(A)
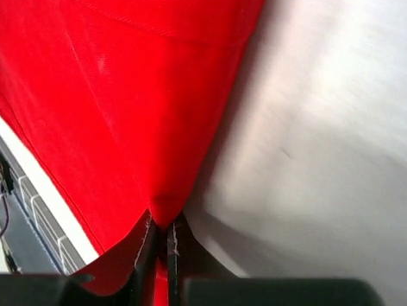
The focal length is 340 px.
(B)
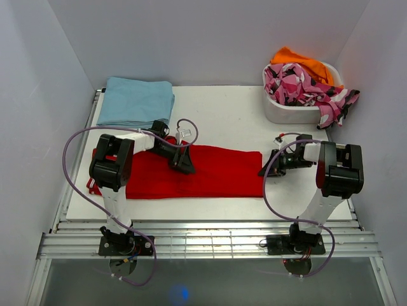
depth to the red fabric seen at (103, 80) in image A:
5.6 inches
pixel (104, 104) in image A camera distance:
5.8 inches
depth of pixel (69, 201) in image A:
10.6 inches
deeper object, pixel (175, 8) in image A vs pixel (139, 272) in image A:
pixel (175, 8) in image A
